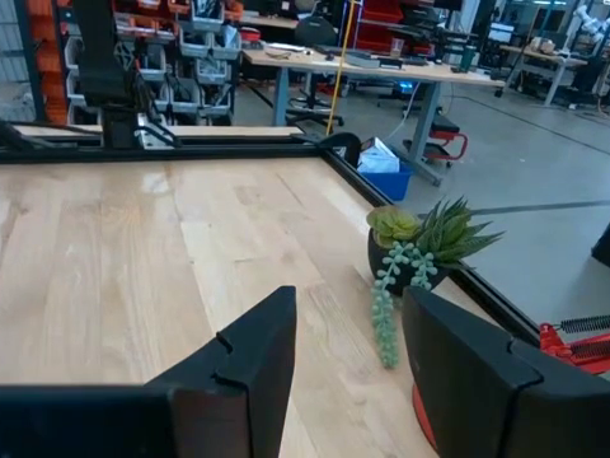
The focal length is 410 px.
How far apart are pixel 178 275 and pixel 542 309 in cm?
189.3

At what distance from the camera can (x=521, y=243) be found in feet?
7.732

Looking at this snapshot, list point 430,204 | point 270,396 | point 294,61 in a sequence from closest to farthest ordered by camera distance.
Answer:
point 270,396, point 294,61, point 430,204

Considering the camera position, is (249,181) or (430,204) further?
(430,204)

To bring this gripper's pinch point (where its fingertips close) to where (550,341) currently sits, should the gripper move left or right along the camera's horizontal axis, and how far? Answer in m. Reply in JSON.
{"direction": "right", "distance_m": 0.166}

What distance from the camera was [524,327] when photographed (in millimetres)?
422

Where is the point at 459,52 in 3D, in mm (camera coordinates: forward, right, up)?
(3176, 1198, 1365)

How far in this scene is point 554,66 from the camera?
5246mm

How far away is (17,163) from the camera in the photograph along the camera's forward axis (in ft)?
2.000

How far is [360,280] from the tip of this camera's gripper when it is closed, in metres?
0.375

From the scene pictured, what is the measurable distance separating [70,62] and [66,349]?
7.184ft

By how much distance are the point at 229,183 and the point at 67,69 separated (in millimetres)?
1947

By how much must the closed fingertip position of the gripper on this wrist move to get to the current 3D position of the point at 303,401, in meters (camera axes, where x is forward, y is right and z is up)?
(0.220, -0.013, -0.119)

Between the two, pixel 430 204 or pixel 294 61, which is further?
pixel 430 204

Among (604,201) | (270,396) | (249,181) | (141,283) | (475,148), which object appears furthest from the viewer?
(475,148)

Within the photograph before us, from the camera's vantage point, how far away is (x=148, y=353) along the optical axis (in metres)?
0.349

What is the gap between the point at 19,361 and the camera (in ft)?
1.068

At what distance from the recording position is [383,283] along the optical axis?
42.2 centimetres

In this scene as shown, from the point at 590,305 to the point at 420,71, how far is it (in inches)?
65.43

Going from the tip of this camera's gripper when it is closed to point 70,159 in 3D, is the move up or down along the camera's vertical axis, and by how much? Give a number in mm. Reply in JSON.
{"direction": "up", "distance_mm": 126}

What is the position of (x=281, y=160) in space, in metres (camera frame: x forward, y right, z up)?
(0.757, -0.043, 0.124)

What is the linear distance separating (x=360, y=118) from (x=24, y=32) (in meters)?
2.565

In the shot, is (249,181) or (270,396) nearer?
(270,396)

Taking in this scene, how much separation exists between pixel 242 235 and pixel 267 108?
319.0 centimetres

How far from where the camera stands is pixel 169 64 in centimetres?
211.2

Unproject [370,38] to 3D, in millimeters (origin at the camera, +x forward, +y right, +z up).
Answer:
(3714, 592, 1717)

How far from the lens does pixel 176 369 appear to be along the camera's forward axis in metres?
0.064
